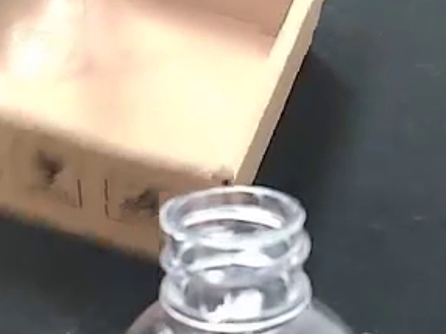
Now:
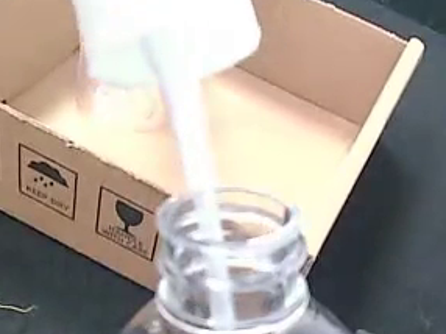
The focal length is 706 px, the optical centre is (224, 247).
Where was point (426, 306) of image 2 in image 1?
[373, 212]
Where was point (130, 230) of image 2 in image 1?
[54, 185]
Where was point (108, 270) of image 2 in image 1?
[46, 229]
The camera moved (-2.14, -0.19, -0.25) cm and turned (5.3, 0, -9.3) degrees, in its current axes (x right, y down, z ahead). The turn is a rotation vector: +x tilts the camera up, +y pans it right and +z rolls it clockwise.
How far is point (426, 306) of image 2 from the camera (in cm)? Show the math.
Same point in image 1: (373, 212)
Lens distortion: small
With the camera's turn undone = (373, 212) rotated by (-5.3, 0, 9.3) degrees = (372, 302)
Parallax in x = 372 - 426 = -54 px
Pixels from centre = 372 - 224 = 148 px
Depth = (focal length * move right - pixels from centre * move ahead) / parallax = (706 * (-2.14) - 148 * (-0.25)) / (-54) = (-1510.84 - (-37)) / (-54) = -1473.84 / (-54) = 27.3 cm
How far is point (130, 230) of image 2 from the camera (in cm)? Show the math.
Same point in image 1: (54, 185)
Lens distortion: small
With the camera's turn undone = (54, 185) rotated by (-5.3, 0, 9.3) degrees = (62, 224)
Parallax in x = 62 - 130 = -68 px
Pixels from centre = 62 - 224 = -162 px
Depth = (focal length * move right - pixels from centre * move ahead) / parallax = (706 * (-2.14) - (-162) * (-0.25)) / (-68) = (-1510.84 - 40.5) / (-68) = -1551.34 / (-68) = 22.8 cm
